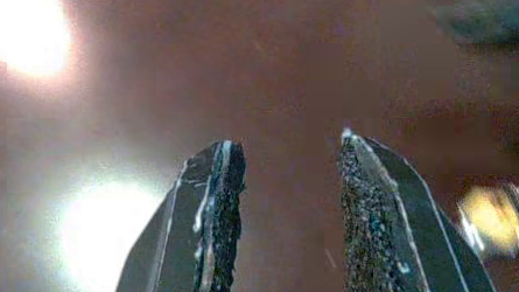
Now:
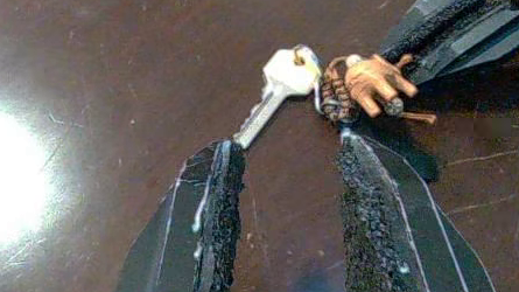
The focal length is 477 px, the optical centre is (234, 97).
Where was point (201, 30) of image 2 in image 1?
hidden
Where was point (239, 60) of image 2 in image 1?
hidden
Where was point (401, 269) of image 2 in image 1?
on the gripper
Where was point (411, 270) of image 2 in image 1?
on the gripper
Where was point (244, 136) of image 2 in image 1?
hidden
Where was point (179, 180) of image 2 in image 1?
on the gripper
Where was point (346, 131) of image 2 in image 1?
on the gripper
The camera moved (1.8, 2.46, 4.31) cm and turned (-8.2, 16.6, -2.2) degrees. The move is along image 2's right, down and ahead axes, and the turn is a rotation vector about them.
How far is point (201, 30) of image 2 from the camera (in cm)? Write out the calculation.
Match in image 1: hidden, so can't triangulate
Depth ≈ 19.4 cm
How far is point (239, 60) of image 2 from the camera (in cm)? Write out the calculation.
Match in image 1: hidden, so can't triangulate
Depth ≈ 18.9 cm
